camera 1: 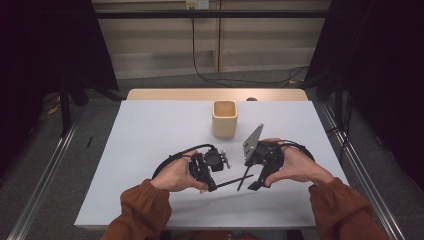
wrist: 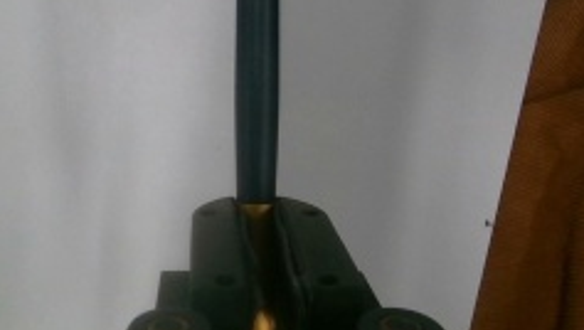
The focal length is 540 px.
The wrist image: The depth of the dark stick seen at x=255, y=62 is 94 millimeters.
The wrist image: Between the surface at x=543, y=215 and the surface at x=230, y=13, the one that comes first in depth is the surface at x=230, y=13.
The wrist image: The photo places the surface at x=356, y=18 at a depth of 172 millimeters.
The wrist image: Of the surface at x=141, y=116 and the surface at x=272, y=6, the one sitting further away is the surface at x=141, y=116.
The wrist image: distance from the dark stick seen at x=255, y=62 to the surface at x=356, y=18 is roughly 86 millimeters
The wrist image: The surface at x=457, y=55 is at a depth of 182 millimeters.
